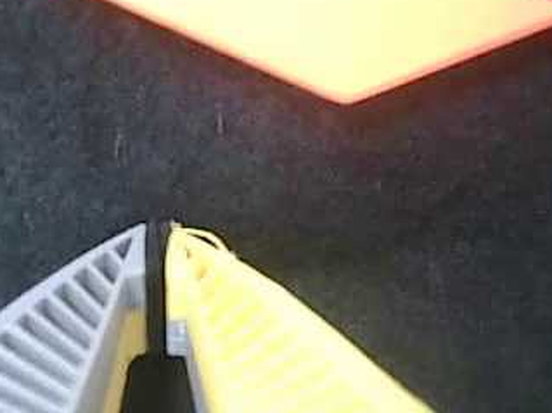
I'm wondering how far the spot at pixel (494, 182) is from the spot at pixel (288, 197). Answer in a sentence. The actual distance between the spot at pixel (288, 197) and the spot at pixel (494, 182) is close to 1.3 inches.
How far from the camera would you say the spot at pixel (494, 182) is? Answer in a sentence. Looking through the camera, the spot at pixel (494, 182) is about 5.0 inches away.
What depth does the camera see the spot at pixel (288, 197) at? Answer in a sentence. The spot at pixel (288, 197) is at a depth of 4.9 inches.
Find the distance between the spot at pixel (142, 315) and the camera. Answer in a sentence. From the lens, the spot at pixel (142, 315) is about 4.6 inches away.
How far is the spot at pixel (329, 106) located from the spot at pixel (352, 159)? Answer in a sentence. The distance separating the spot at pixel (329, 106) and the spot at pixel (352, 159) is roughly 0.4 inches.
Let me know the depth of the spot at pixel (125, 0). Answer in a sentence. The estimated depth of the spot at pixel (125, 0) from the camera is 4.4 inches.
